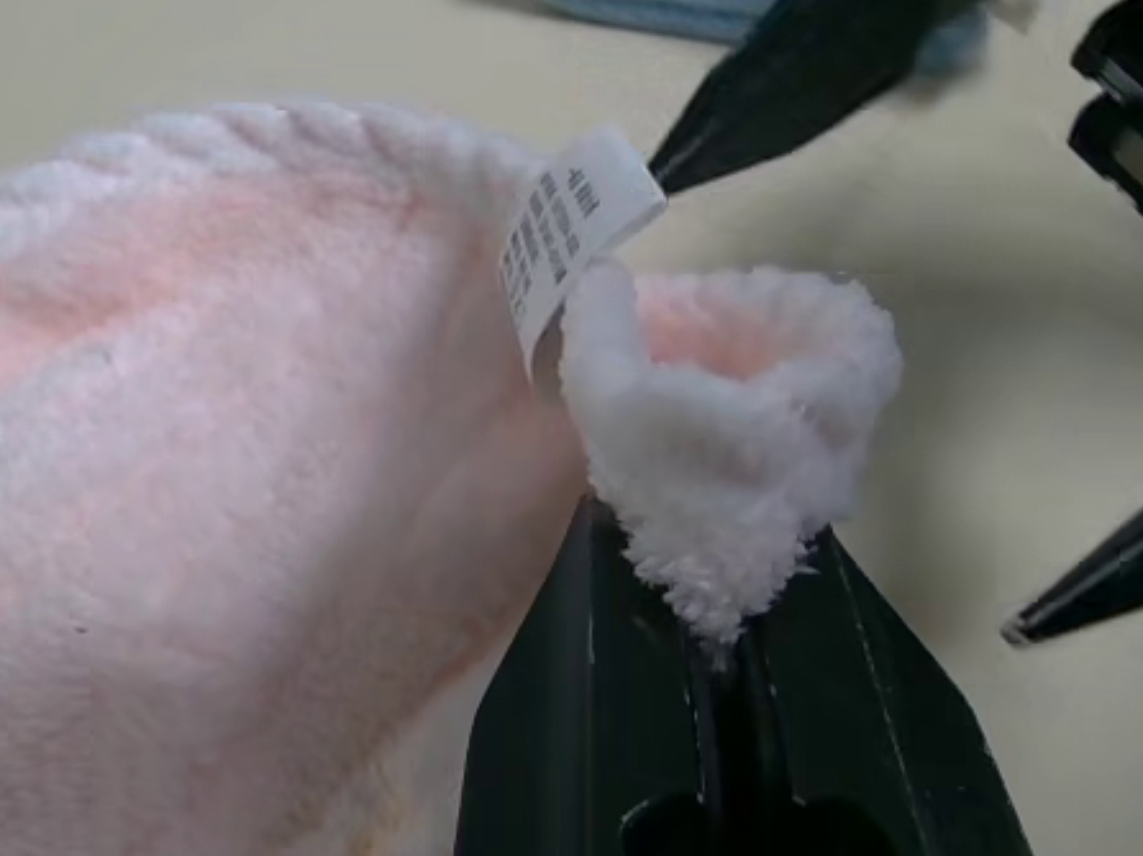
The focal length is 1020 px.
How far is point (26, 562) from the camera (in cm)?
10.9
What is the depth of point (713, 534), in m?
0.069
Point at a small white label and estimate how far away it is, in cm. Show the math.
Position in the image: (575, 239)
Endpoints: (507, 297), (635, 150)
Span in the image = sqrt((635 - 507)**2 + (297 - 150)**2) = 195 px
Real span ~ 1.9 cm
Depth = focal length * real span / span in the image = 1020 * 1.9 / 195 = 9.9 cm
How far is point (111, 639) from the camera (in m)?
0.108
